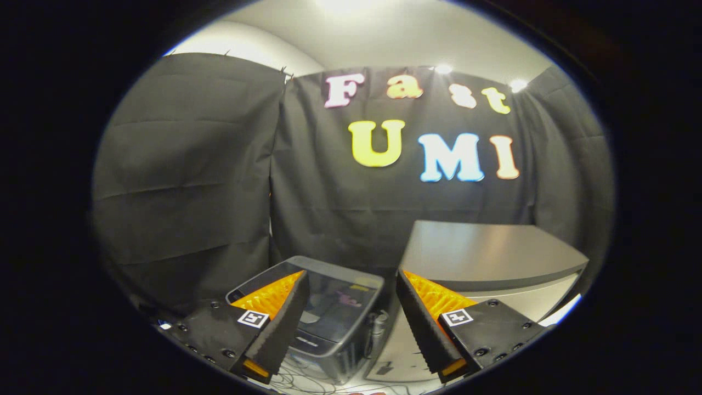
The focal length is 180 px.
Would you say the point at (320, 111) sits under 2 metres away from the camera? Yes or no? Yes
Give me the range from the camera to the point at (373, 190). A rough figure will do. 100 centimetres
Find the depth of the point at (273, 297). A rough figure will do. 9 centimetres
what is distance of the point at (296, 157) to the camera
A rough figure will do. 96 centimetres
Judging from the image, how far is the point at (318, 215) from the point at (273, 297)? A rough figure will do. 95 centimetres
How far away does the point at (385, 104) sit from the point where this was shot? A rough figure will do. 94 centimetres
